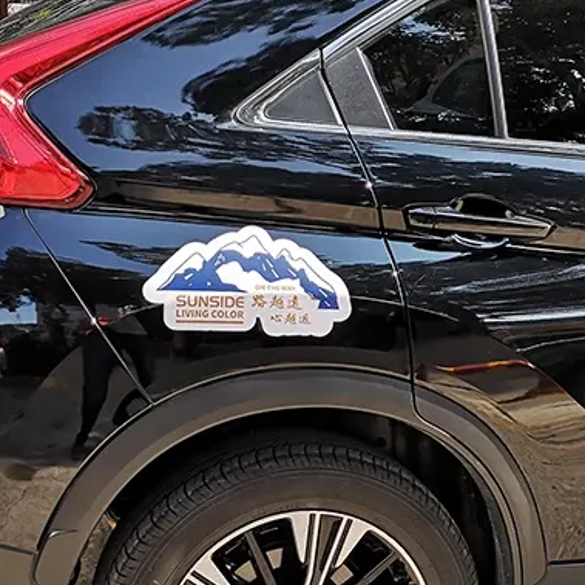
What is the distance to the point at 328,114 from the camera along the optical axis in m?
2.49

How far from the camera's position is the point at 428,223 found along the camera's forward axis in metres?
2.43

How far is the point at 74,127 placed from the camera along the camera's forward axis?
2415mm

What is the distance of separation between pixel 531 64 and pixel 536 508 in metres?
0.93

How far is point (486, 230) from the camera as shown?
245 centimetres

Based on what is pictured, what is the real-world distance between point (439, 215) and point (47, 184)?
0.75m

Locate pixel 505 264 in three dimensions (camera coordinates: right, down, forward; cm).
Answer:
(42, -6, 245)

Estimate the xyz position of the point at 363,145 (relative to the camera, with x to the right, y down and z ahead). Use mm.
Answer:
(141, -290, 2469)

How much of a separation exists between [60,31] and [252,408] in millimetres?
851

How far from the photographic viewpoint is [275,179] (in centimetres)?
241

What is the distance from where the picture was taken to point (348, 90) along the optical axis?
2514 mm

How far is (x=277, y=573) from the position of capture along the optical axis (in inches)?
98.6

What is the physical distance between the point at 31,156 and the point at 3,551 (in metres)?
0.76

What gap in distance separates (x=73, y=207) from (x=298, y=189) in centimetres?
43

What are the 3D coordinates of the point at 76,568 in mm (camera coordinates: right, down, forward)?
(-422, 541, 2452)

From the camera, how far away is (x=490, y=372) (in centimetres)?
244

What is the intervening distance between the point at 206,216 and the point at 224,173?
9 centimetres

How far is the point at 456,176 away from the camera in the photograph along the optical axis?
247cm
